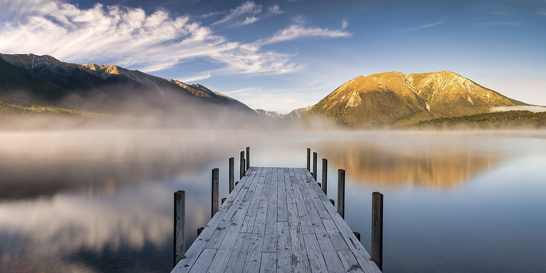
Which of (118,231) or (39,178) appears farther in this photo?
(39,178)

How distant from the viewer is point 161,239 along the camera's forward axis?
7.56m

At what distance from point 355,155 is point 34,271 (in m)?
30.2

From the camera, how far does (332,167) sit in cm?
2291

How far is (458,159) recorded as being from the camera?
28.8 m

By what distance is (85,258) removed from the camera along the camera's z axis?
6270mm

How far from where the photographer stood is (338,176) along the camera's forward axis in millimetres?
7719

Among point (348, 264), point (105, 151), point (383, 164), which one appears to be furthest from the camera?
point (105, 151)

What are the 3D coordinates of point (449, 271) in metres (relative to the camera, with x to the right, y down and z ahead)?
(3.88, 2.97, 5.84)

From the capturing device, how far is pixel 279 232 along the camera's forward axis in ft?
16.2

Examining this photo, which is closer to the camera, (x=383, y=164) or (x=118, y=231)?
(x=118, y=231)

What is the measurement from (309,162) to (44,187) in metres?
14.1

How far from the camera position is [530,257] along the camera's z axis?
21.4ft

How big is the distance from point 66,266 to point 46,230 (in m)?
3.00

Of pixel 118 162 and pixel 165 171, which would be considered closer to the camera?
pixel 165 171

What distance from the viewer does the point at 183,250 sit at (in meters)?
4.02

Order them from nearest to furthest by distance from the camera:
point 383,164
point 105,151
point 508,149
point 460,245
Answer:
1. point 460,245
2. point 383,164
3. point 105,151
4. point 508,149

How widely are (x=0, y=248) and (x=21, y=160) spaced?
23671 mm

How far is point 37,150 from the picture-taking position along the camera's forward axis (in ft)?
107

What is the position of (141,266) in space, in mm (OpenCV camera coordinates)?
(-2981, 2952, 6027)

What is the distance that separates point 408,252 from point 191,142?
5092cm

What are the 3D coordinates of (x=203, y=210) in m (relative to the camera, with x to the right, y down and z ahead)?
(-2.72, 2.90, 10.44)

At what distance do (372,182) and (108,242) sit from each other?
14039 mm
